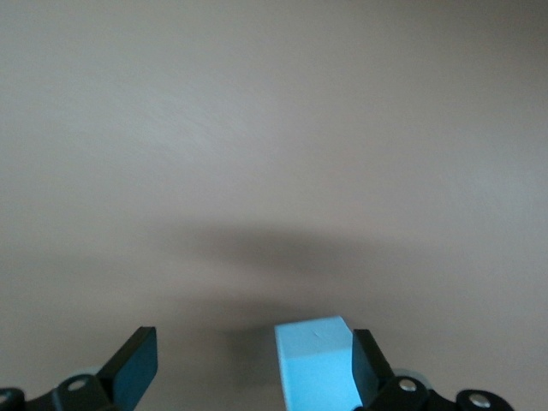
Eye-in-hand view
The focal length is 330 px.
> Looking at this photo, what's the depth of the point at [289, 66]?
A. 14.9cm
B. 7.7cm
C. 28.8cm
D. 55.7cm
C
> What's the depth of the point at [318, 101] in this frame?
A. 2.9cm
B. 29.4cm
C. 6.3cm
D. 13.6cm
B
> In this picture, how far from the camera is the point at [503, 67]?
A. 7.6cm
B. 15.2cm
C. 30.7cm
C
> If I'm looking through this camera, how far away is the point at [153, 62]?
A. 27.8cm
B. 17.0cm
A
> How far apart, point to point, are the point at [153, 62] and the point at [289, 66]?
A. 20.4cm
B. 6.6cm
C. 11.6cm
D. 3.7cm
C
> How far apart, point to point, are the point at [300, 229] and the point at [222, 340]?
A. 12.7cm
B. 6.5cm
A
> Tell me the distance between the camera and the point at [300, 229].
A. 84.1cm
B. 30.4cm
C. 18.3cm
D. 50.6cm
B
